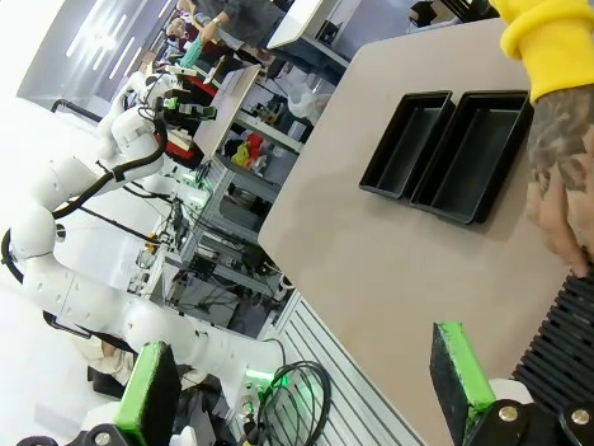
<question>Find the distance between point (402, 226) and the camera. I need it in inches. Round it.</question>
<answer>27 inches</answer>
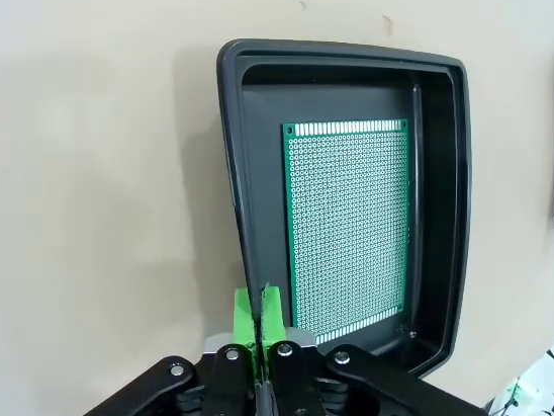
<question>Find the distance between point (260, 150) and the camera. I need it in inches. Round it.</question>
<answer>6 inches</answer>
